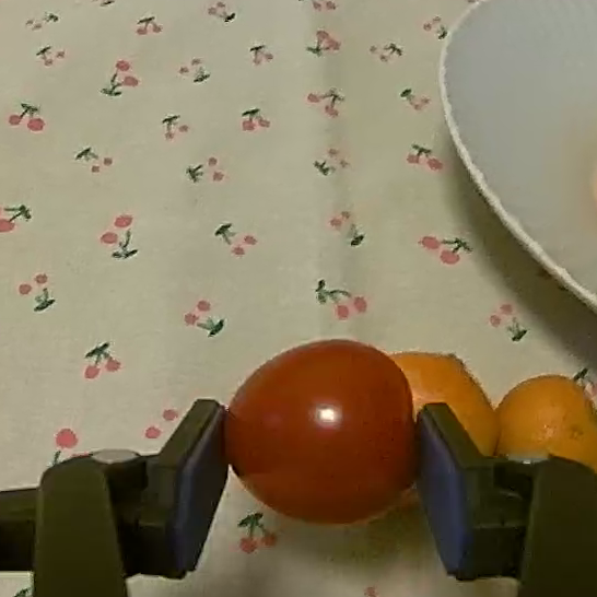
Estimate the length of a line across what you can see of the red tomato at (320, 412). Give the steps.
Real size ≈ 3.4 cm
Edge pixels: (320, 341), (320, 523)
Apparent size = 523 - 341 = 182 px
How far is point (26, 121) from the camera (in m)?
0.290
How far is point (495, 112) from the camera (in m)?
0.295
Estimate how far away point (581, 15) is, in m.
0.343
